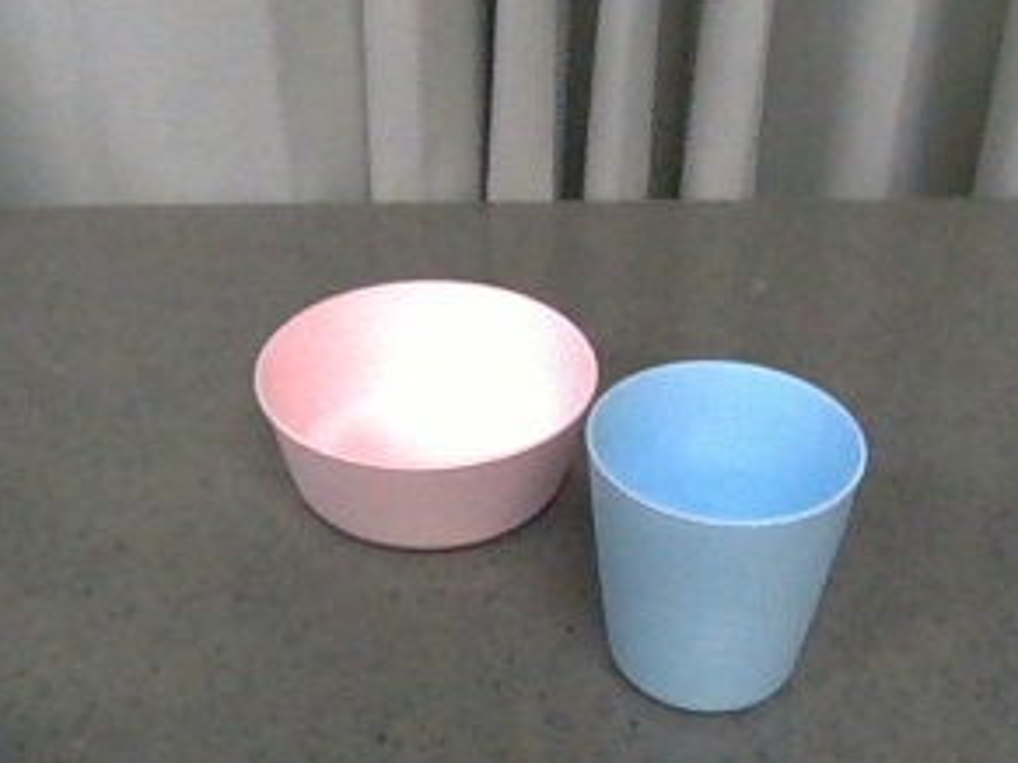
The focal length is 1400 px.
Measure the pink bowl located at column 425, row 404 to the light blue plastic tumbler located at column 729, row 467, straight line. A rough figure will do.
Around 15 centimeters.
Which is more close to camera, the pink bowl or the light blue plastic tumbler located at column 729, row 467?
The light blue plastic tumbler.
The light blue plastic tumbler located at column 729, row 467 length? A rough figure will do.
10 centimeters.
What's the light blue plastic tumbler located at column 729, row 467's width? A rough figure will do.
My estimate is 7 centimeters.
